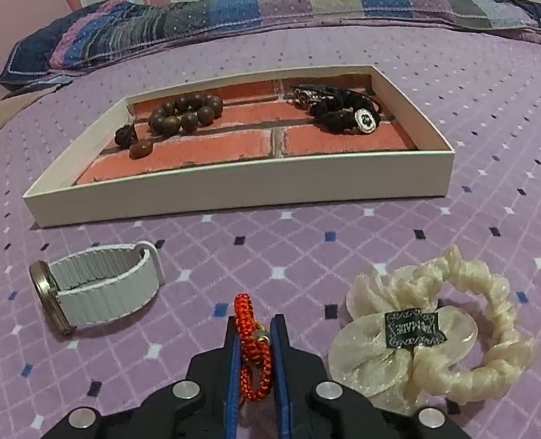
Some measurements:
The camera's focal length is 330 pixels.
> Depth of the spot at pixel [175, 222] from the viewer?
220 millimeters
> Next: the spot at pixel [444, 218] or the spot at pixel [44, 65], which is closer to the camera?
the spot at pixel [444, 218]
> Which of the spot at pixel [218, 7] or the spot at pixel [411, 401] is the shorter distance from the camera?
the spot at pixel [411, 401]
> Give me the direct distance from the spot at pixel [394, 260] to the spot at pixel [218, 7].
1080 millimeters
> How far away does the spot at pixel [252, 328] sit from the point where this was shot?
116 millimeters
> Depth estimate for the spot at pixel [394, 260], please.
168 millimeters
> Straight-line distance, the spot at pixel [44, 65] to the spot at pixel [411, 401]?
1526 millimeters
